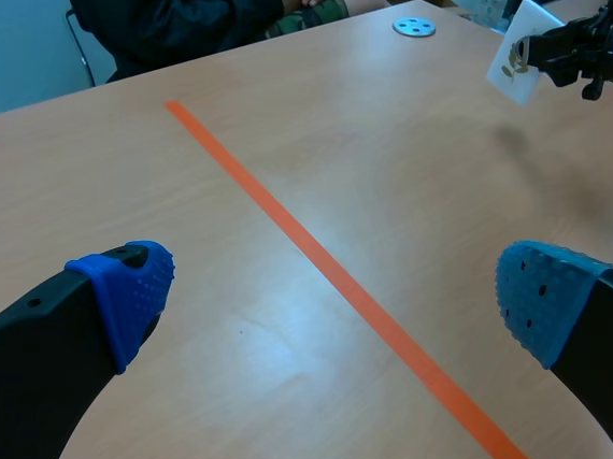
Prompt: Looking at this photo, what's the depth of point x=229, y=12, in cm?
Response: 78.4 cm

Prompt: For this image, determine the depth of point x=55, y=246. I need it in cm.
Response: 38.0 cm

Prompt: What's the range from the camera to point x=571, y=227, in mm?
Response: 428 mm

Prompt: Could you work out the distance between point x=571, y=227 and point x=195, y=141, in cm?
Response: 41.4 cm

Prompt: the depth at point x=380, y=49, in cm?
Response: 66.5 cm

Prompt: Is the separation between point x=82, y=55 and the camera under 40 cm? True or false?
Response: false

